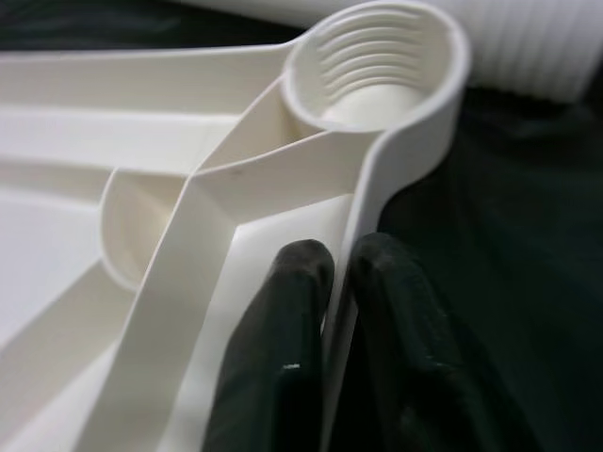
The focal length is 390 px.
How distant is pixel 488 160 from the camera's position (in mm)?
126

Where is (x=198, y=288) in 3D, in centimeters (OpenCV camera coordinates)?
(-3.7, 2.1, 13.3)

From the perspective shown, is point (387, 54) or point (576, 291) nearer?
point (576, 291)

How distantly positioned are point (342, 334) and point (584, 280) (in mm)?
72

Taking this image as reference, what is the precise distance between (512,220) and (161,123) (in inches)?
6.18

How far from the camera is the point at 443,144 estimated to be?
12.8cm

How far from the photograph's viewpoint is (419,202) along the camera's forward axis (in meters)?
0.126

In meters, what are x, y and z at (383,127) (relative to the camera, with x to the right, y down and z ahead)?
(0.024, -0.030, 0.116)

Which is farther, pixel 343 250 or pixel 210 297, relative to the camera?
pixel 210 297

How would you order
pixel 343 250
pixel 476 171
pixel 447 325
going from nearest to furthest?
1. pixel 447 325
2. pixel 343 250
3. pixel 476 171

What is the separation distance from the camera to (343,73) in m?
0.144

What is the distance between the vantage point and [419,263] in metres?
0.081

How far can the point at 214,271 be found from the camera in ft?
0.455

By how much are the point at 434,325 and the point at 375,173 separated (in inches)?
2.58

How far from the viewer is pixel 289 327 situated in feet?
0.203

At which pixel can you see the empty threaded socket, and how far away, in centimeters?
(377, 71), 14.2 centimeters

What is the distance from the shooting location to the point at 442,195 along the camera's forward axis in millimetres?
124

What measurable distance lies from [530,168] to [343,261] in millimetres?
73
